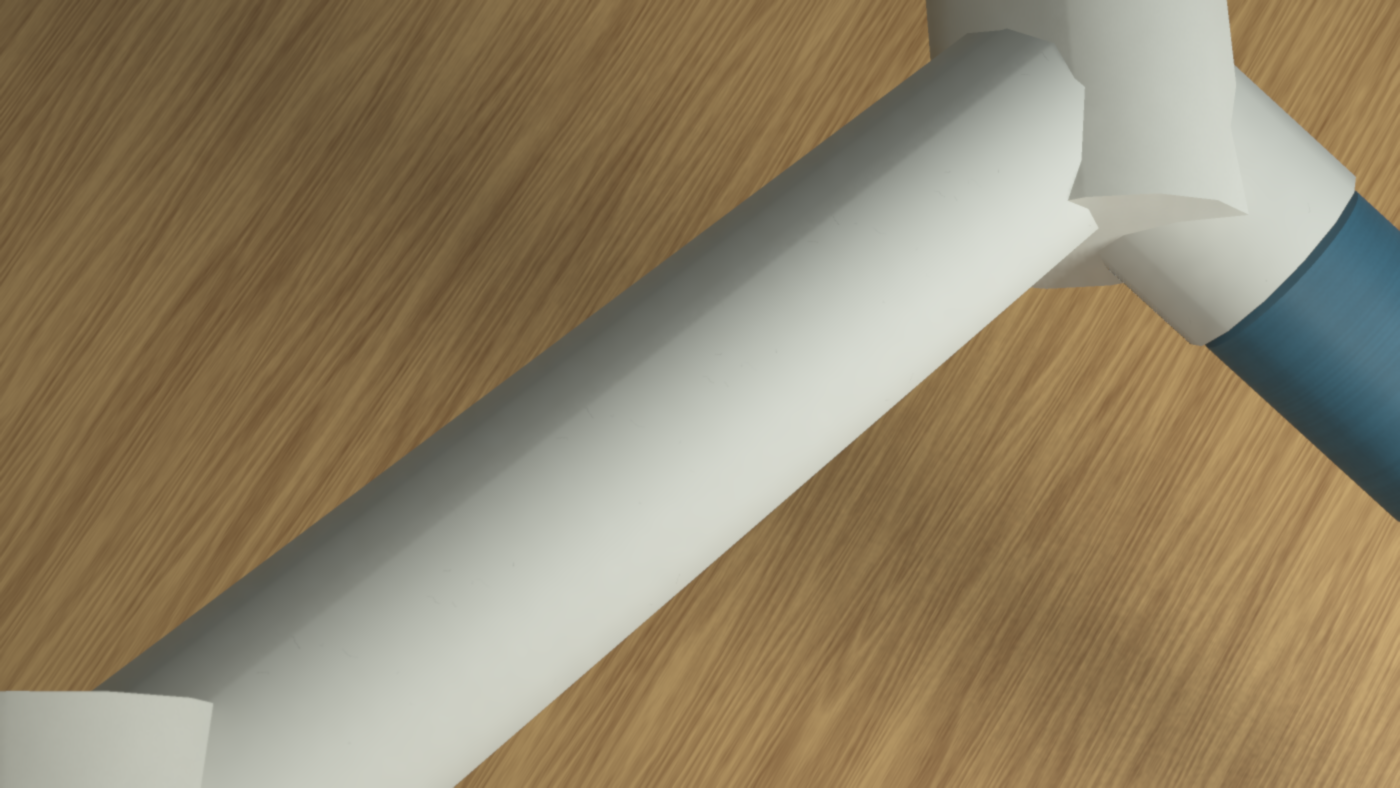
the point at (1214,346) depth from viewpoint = 64.2 cm.
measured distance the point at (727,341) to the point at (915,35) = 44.6 cm.
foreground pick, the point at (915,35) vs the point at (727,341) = The point at (727,341).
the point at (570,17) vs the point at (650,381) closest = The point at (650,381).
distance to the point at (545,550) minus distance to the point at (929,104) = -9.5 cm.
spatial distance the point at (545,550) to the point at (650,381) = 4.9 cm.
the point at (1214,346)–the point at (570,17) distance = 39.1 cm.
